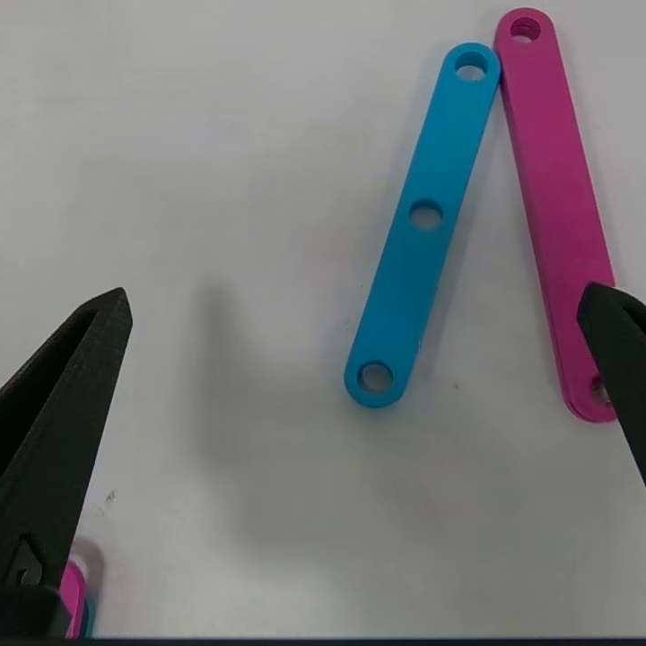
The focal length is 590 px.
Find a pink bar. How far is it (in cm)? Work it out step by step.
Position in the image: (570, 248)
Endpoints: (528, 222), (597, 208)
Apparent size = sqrt((597 - 528)^2 + (222 - 208)^2) = 70 px
Real size ≈ 1.9 cm
Distance = focal length * real size / apparent size = 590 * 1.9 / 70 = 16.0 cm
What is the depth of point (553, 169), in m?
0.169
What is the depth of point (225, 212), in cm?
18.6
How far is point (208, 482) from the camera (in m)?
0.168
